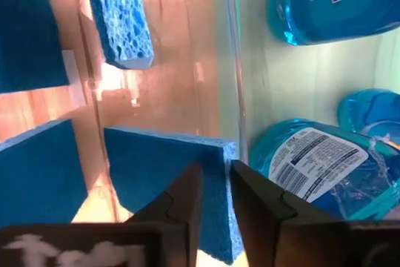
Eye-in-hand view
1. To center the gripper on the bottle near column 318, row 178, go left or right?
right
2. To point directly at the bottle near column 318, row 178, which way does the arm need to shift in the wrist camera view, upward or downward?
down
